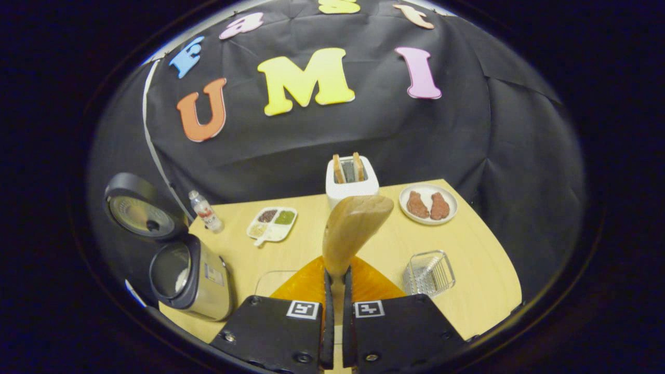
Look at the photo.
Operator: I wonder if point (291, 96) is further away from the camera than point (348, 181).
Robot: yep
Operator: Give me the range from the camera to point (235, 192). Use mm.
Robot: 730 mm
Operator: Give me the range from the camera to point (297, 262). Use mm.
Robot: 396 mm
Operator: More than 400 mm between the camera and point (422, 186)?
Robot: yep
